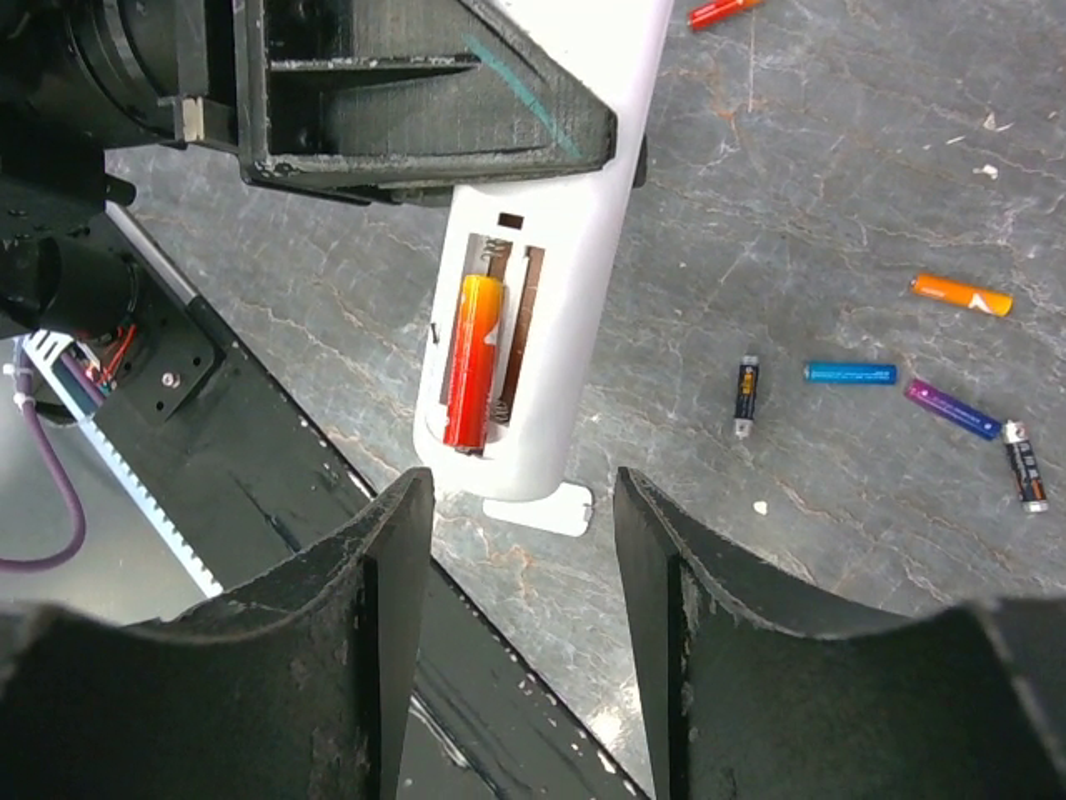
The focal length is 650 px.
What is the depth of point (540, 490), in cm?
17.2
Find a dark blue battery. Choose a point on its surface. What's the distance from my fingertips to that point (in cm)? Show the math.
Where the fingertips would meet: pixel (520, 481), depth ≈ 14.9 cm
Dark blue battery: pixel (820, 370), depth ≈ 32.6 cm
Forward = object depth - fingertip depth = 32.6 - 14.9 = 17.7 cm
Right of the fingertips ≈ 14.8 cm
Down from the fingertips ≈ -3.3 cm
Total distance = √(forward² + right² + down²) = √(17.7² + 14.8² + (-3.3)²) = 23.3 cm
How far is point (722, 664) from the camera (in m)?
0.069
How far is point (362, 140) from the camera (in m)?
0.159
